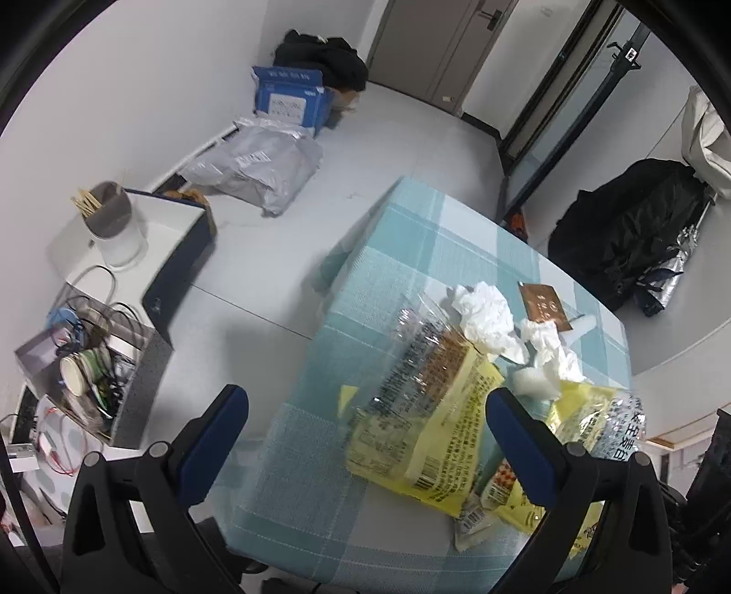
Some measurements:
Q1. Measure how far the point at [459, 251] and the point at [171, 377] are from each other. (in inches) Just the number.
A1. 22.8

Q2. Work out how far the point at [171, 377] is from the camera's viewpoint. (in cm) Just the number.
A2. 47.8

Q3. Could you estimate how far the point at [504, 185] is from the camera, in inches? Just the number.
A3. 49.3

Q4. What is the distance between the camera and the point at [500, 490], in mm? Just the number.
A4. 139

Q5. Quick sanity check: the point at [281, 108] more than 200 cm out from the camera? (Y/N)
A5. N.

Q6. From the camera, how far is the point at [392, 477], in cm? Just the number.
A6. 12.6

